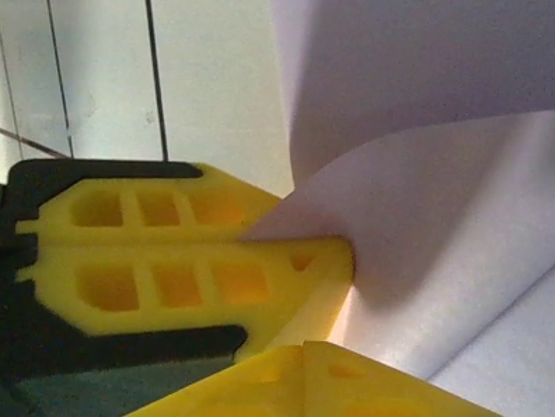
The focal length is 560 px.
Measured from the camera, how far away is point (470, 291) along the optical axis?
3.92 inches

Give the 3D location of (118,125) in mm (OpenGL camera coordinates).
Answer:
(-62, 32, -215)

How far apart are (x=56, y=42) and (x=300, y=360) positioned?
0.720ft

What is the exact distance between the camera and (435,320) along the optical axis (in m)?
0.11

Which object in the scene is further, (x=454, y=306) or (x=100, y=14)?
(x=100, y=14)

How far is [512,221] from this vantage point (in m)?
0.09

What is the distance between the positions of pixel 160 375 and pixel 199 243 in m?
0.03

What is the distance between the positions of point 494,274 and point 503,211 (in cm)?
1.2

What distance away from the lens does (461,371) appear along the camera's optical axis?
11.0cm

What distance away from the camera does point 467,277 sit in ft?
0.32

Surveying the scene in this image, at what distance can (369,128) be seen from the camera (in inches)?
4.43

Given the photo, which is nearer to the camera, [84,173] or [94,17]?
[84,173]

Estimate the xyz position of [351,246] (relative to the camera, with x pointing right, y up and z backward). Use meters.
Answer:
(0.016, -0.008, -0.118)

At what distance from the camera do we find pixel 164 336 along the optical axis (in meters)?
0.09

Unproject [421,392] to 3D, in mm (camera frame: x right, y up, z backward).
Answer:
(19, -24, -73)

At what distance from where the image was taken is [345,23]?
0.362 feet

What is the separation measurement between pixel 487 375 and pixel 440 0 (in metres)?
0.07

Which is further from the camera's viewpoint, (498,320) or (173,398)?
(498,320)

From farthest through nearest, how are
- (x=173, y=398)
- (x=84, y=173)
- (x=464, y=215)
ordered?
(x=84, y=173) → (x=464, y=215) → (x=173, y=398)

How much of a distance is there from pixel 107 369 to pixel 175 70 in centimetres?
10.7

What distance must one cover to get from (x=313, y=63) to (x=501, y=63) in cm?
4.5

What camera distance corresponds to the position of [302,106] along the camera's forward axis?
12.7 cm

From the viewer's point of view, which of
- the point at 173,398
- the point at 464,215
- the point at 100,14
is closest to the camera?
the point at 173,398
